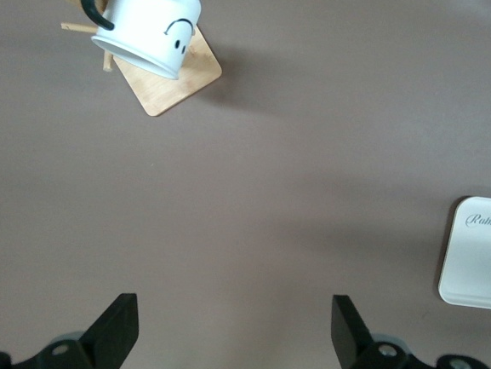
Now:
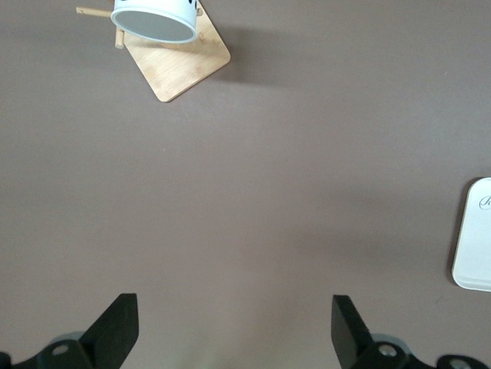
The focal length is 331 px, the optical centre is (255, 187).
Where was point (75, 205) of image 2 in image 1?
[59, 220]
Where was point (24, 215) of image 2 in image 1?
[4, 230]
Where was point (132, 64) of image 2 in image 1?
[119, 76]
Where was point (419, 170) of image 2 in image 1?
[408, 188]
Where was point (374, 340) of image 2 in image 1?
on the gripper
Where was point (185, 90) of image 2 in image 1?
[175, 105]
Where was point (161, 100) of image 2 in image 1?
[149, 114]
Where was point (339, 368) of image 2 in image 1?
on the gripper
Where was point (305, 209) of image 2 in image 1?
[295, 226]
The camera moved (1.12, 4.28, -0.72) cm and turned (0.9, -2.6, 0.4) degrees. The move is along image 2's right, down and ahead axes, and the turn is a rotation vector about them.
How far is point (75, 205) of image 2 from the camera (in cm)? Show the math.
Match in image 1: (59, 220)
Lens distortion: small
Without the rotation = (59, 220) rotated by (-0.9, 2.6, -0.4) degrees = (79, 226)
Disparity in y = 226 − 205 = 21 px
Pixels from centre = 226 − 187 = 39 px
Depth = (focal length × move down − pixels from centre × move ahead) / disparity = (331 × 4.28 − 39 × (-0.72)) / 21 = (1416.68 − (-28.08)) / 21 = 1444.76 / 21 = 68.8 cm
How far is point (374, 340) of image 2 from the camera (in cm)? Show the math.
Match in image 1: it moves with the camera, so can't triangulate
Estimated depth ≈ 11.6 cm
